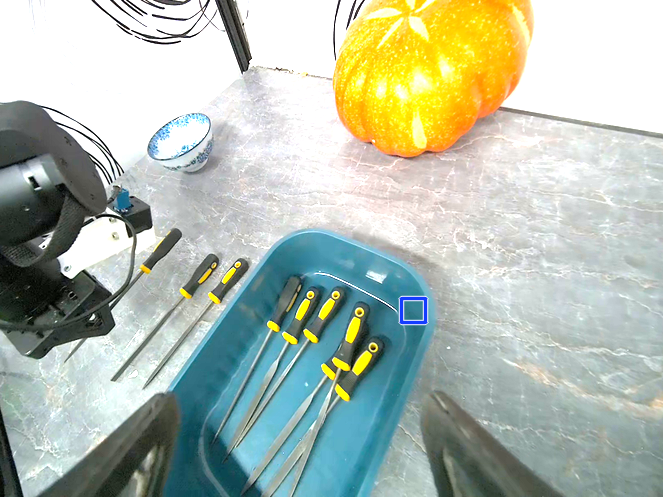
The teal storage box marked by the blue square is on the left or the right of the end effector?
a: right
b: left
a
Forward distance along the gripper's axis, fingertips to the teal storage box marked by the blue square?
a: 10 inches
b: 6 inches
b
